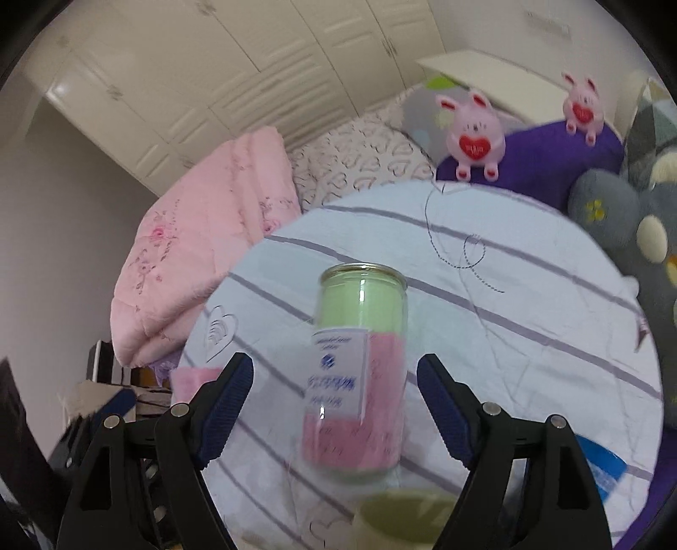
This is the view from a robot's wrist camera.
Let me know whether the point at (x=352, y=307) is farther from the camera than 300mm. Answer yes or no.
no
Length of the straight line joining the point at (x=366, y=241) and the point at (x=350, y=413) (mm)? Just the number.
167
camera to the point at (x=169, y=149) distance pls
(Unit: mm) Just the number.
1356
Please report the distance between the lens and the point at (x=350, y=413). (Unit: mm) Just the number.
133
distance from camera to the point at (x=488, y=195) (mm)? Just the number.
213
